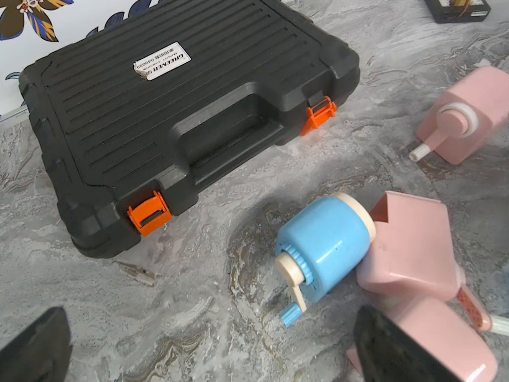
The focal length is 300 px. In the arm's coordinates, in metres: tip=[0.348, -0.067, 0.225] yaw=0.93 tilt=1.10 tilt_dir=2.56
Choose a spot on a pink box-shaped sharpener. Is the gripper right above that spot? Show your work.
Pink box-shaped sharpener: at (485, 99)
Where the gripper would land: (241, 366)
Gap right in the picture ≈ 0.252 m
Gap up in the picture ≈ 0.196 m
Picture right, in the arm's axes = (cos(yaw), sin(yaw)) = (cos(0.93), sin(0.93)) = (0.598, 0.802)
Picture up, in the arm's axes = (-sin(yaw), cos(yaw)) = (-0.802, 0.598)
Move = gap right × picture right + gap up × picture up = 0.252 × (0.598, 0.802) + 0.196 × (-0.802, 0.598) = (-0.006, 0.319) m
New position = tip + move = (0.348, -0.067) + (-0.006, 0.319) = (0.342, 0.252) m
Distance to move = √((-0.006)² + 0.319²) = 0.319 m
Lined up (within 0.02 m)? 0.319 ≥ 0.02, so no
